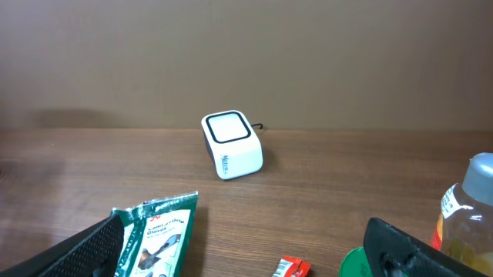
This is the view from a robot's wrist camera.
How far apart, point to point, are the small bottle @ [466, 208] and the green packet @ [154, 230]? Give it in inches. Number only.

12.6

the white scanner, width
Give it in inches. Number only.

3.7

